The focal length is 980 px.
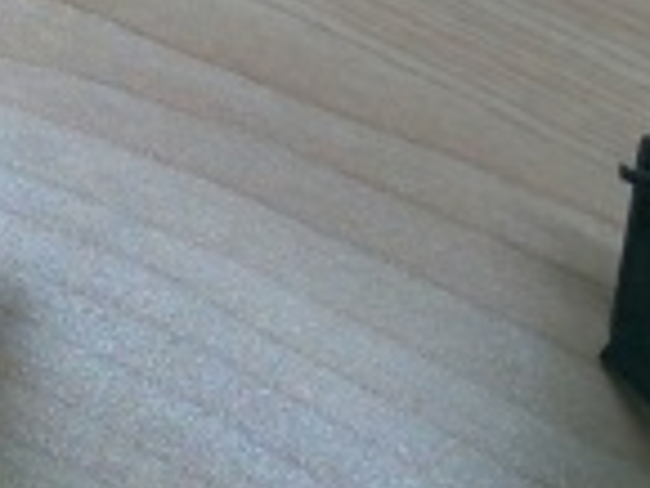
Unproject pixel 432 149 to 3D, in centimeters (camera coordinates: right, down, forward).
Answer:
(1.3, -1.2, 11.9)

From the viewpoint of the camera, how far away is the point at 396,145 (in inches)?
4.68

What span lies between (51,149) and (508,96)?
5.7 cm

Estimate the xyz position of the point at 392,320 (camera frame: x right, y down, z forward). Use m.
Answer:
(0.007, 0.008, 0.111)

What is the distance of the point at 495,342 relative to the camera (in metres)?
0.111

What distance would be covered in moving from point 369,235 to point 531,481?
0.101 ft

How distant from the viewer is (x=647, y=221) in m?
0.085

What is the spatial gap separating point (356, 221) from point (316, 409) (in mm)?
22

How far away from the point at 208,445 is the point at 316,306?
1.9 cm

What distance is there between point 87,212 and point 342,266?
1.18 inches

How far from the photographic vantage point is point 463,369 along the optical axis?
0.360 feet

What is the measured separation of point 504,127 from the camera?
12.1 cm

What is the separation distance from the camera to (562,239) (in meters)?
0.117

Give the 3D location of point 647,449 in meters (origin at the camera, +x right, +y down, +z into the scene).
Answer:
(0.033, 0.021, 0.109)

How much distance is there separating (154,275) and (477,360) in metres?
0.037

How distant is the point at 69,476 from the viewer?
101 mm

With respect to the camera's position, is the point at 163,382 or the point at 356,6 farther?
the point at 356,6

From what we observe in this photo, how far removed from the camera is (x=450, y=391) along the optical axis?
0.357 feet

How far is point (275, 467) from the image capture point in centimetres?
10.3
